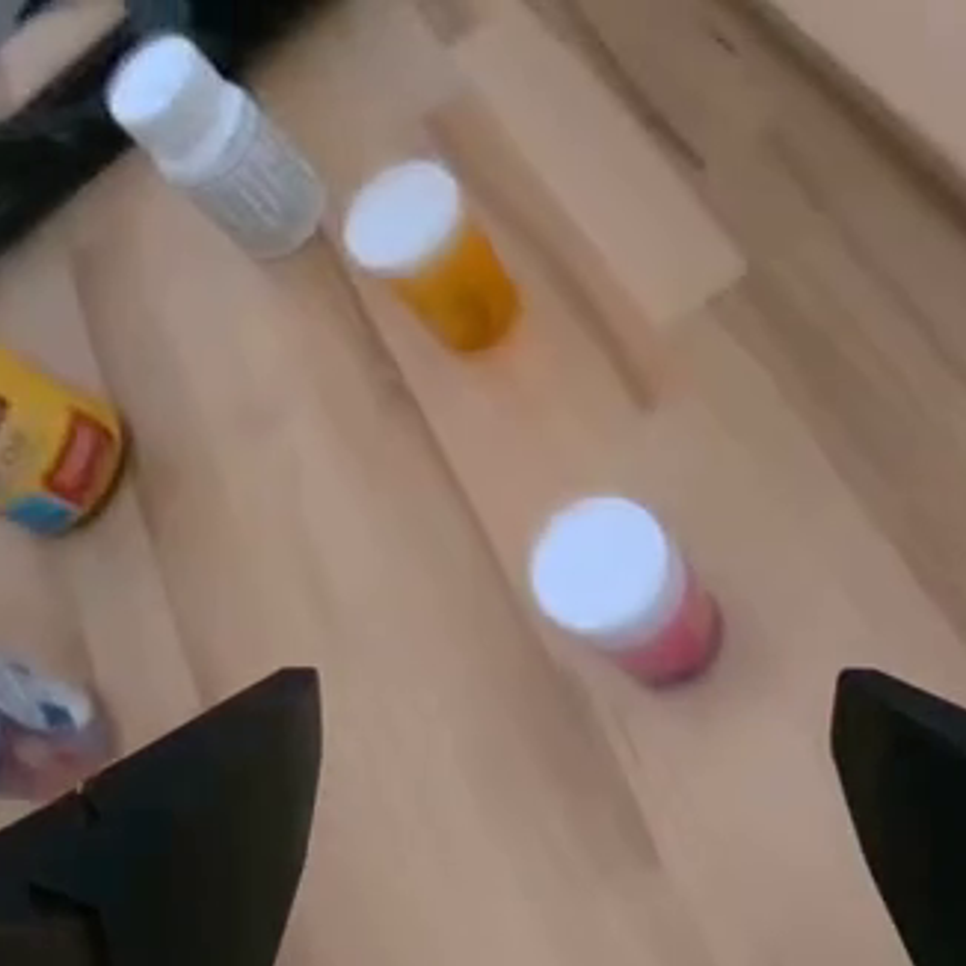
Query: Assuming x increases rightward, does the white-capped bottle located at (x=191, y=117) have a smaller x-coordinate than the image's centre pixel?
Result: yes
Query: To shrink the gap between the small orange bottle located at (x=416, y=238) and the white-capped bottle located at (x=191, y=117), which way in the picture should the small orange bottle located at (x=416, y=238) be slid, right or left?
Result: left
